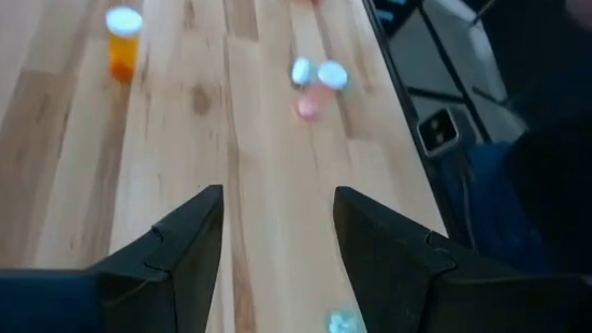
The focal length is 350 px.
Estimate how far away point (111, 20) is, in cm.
26.9
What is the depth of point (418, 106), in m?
0.424
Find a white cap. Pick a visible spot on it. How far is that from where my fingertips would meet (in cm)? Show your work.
Where the fingertips would meet: at (285, 203), depth ≈ 11.0 cm
White cap: at (124, 17), depth ≈ 27.3 cm
Forward = object depth - fingertip depth = 27.3 - 11.0 = 16.3 cm
Right of the fingertips ≈ -11.2 cm
Down from the fingertips ≈ -11.8 cm
Total distance = sqrt(forward^2 + right^2 + down^2) = sqrt(16.3^2 + (-11.2)^2 + (-11.8)^2) = 23.0 cm
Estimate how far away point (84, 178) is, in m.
0.260
